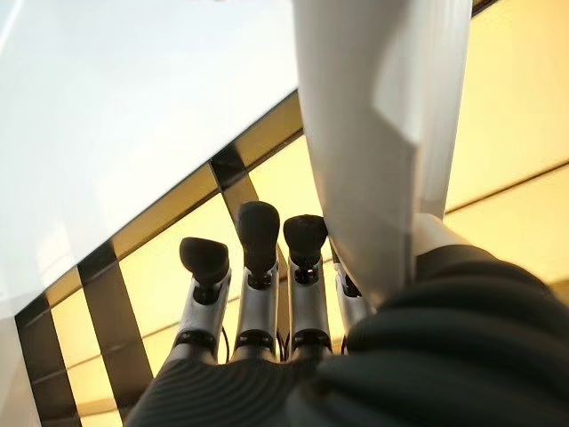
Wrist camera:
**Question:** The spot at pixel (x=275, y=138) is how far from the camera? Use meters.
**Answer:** 0.480 m.

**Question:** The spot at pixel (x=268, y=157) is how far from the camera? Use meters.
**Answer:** 0.502 m.

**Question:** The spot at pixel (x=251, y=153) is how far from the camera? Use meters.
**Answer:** 0.504 m.

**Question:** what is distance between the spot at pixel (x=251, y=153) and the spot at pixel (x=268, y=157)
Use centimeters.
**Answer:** 3.3 cm.

